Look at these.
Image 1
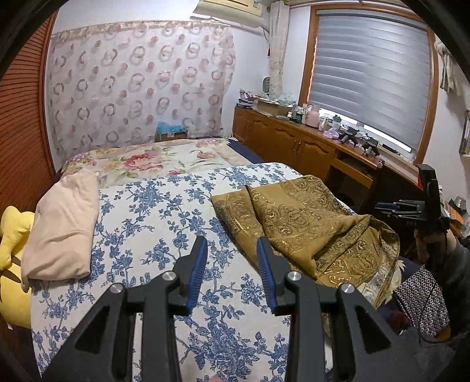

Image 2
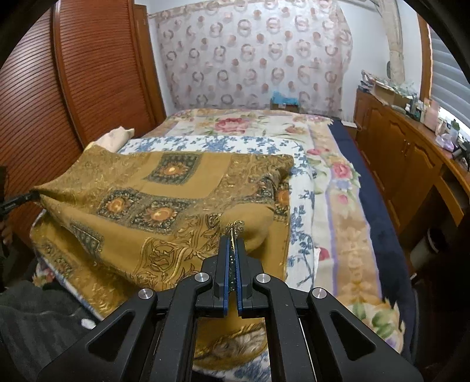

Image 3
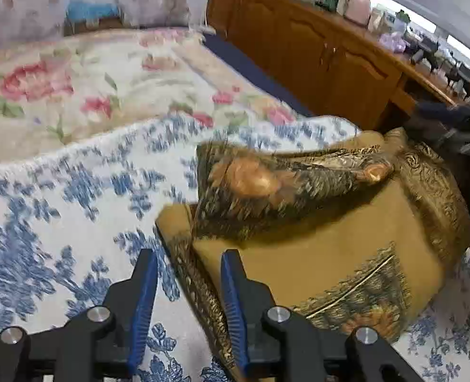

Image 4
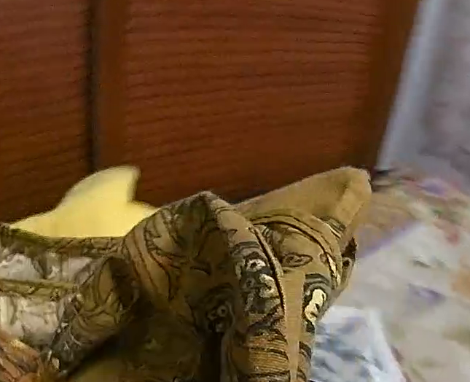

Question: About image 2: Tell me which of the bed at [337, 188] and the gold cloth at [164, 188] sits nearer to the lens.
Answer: The gold cloth.

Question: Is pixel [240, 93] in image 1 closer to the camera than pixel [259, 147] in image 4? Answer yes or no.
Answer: No.

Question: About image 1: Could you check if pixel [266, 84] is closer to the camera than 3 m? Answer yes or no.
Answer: Yes.

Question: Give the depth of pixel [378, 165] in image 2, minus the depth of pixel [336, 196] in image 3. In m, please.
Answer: 1.01 m.

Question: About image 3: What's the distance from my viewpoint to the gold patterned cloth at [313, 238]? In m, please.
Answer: 0.19 m.

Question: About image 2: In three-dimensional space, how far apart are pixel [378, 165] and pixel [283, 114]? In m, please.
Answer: 0.99 m.

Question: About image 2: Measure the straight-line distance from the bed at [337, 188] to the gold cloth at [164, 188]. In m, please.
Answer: 0.66 m.

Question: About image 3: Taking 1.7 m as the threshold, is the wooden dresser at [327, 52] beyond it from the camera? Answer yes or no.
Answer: No.

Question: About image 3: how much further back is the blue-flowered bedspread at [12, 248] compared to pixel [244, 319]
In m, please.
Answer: 0.08 m.

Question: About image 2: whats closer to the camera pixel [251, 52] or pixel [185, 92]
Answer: Pixel [251, 52].

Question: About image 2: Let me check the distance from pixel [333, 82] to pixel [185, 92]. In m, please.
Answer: 1.83 m.

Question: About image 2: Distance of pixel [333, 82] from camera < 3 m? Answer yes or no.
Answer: Yes.

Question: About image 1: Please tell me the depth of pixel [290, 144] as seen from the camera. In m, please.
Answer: 1.62 m.

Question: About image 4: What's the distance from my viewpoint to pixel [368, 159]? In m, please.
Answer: 1.29 m.

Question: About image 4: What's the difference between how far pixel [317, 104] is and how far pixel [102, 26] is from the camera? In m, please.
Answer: 0.38 m.

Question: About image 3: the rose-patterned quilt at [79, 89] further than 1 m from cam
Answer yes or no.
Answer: No.

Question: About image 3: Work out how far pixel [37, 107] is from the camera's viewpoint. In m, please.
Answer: 0.66 m.

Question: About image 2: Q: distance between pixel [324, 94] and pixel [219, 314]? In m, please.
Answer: 2.24 m.

